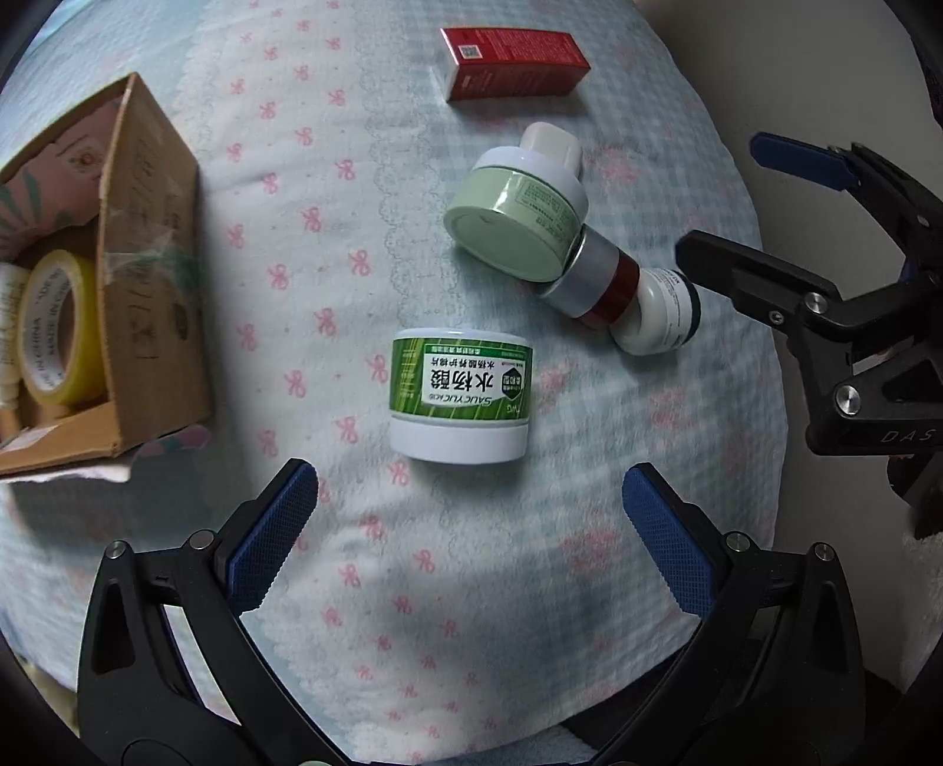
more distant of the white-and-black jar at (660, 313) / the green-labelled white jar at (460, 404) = The white-and-black jar
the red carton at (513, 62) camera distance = 0.175 m
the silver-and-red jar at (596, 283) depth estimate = 0.182 m
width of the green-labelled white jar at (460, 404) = 0.063 m
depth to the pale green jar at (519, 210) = 0.152 m
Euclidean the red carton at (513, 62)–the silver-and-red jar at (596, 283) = 0.158 m
